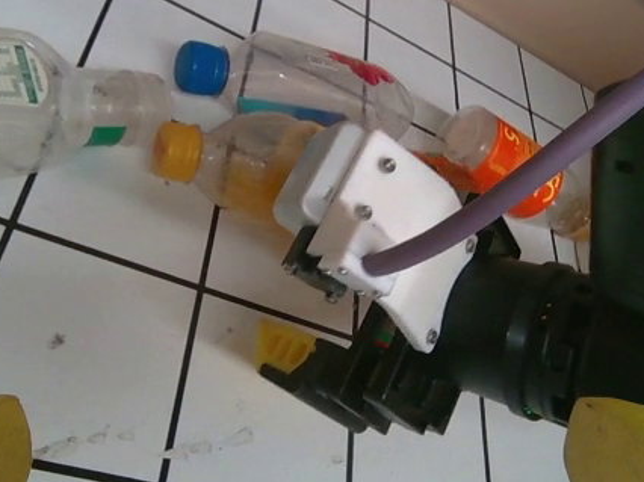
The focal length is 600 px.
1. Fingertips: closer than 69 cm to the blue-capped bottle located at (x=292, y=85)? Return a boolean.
true
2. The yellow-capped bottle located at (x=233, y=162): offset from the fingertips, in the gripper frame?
left: 3.0 cm, down: 3.9 cm, forward: 20.8 cm
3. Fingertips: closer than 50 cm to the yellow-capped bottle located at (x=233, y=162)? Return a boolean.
true
